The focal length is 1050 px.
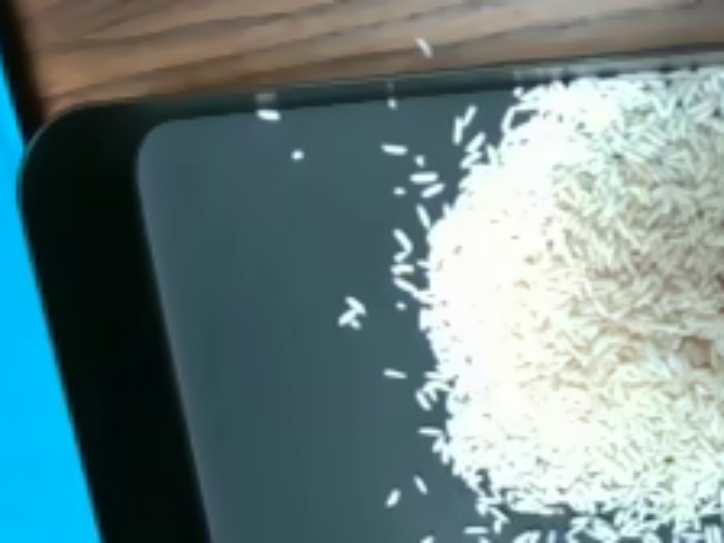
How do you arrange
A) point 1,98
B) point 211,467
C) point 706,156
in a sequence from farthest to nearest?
point 211,467, point 1,98, point 706,156

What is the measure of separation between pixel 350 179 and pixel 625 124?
0.233 feet

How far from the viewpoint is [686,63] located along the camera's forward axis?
9.66 inches

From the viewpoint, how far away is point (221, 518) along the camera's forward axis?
1.044 feet

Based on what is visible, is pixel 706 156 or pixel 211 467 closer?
pixel 706 156

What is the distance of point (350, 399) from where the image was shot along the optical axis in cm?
29.4

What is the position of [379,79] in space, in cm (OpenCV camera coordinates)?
(0.5, -4.7, 26.6)

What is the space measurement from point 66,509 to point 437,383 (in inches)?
5.23

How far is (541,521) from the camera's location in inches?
11.34

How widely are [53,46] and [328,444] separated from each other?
13.1 cm

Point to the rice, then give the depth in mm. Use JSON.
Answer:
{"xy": [631, 379], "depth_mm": 264}

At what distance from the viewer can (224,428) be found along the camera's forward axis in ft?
1.01

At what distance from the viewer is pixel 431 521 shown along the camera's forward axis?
298 millimetres

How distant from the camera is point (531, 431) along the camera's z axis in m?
0.28

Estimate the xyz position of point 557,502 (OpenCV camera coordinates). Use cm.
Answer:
(5.5, 6.4, 28.5)

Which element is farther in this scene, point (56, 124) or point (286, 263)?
point (286, 263)

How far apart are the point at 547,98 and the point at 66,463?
0.19m

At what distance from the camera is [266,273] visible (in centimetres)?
29.1
